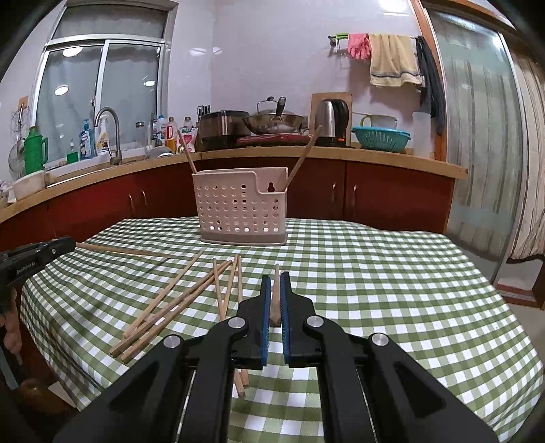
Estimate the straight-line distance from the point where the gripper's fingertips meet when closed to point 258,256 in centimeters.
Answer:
25.2

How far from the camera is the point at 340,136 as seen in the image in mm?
808

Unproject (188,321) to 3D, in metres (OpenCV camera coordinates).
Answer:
(-0.106, 0.114, 0.224)

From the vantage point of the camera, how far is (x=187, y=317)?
0.758 feet

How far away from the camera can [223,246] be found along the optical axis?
0.420 metres

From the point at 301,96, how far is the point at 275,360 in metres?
1.416

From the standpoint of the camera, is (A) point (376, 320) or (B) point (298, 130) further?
(B) point (298, 130)

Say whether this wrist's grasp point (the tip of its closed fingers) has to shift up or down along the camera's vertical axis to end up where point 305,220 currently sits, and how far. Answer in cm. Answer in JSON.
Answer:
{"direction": "up", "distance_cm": 6.2}

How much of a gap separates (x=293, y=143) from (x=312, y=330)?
3.278ft

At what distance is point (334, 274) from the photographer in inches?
12.54

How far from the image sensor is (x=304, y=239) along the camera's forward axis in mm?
444

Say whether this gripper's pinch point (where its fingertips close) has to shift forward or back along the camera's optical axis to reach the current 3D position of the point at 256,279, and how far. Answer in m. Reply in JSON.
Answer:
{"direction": "forward", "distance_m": 0.185}

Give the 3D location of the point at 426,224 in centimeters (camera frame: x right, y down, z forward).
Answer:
(49.9, -1.7, 55.4)

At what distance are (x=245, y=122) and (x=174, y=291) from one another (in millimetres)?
1001

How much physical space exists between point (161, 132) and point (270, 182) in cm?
119.8

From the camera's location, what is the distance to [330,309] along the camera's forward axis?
246 mm

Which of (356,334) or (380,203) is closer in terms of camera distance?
(356,334)

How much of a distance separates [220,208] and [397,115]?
111.4 centimetres

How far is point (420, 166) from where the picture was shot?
19.42 inches

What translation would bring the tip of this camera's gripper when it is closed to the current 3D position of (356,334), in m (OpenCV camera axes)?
(0.092, 0.082, 0.072)

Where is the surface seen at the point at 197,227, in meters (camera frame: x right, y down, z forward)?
(-0.204, -0.007, 0.527)

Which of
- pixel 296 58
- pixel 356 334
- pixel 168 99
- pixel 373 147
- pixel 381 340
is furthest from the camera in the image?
pixel 168 99

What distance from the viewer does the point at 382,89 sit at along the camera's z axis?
0.879 metres

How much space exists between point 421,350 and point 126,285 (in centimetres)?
43.7

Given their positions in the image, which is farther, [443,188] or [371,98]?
[371,98]

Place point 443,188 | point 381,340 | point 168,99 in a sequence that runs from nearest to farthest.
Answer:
1. point 381,340
2. point 443,188
3. point 168,99

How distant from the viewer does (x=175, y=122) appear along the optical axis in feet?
3.878
